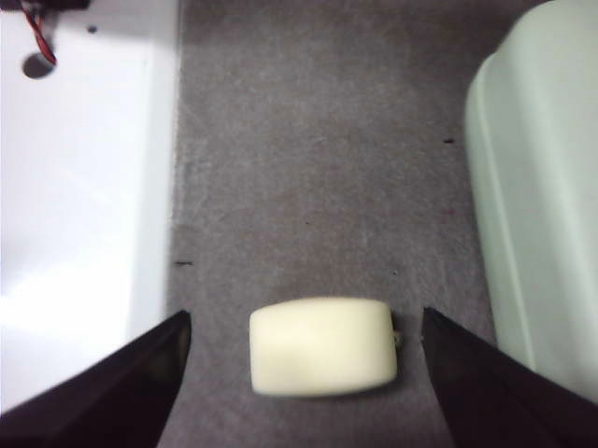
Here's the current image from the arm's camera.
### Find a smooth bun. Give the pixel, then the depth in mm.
(322, 346), 162 millimetres

